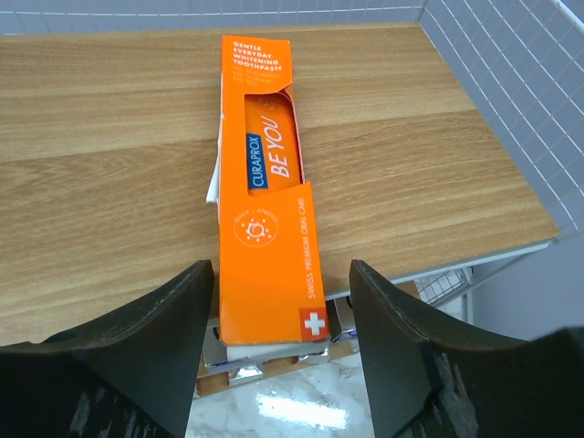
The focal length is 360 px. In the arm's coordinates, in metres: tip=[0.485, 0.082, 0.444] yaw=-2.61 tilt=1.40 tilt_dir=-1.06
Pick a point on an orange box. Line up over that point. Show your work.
Orange box: at (270, 280)
Where the gripper would land: (280, 268)
Gap right in the image ≈ -0.004 m
Gap up in the image ≈ -0.011 m
Image right, in the arm's axes = (cos(yaw), sin(yaw)) = (cos(-2.61), sin(-2.61)) = (-0.862, -0.507)
Image up, in the arm's axes = (-sin(yaw), cos(yaw)) = (0.507, -0.862)
Move = gap right · image right + gap up · image up = -0.004 · (-0.862, -0.507) + (-0.011) · (0.507, -0.862) = (-0.002, 0.012) m
New position = tip + move = (0.485, 0.082) + (-0.002, 0.012) = (0.483, 0.094) m
Distance to move = √((-0.002)² + 0.012²) = 0.012 m
Already lined up (within 0.02 m)? 0.012 < 0.02, so yes
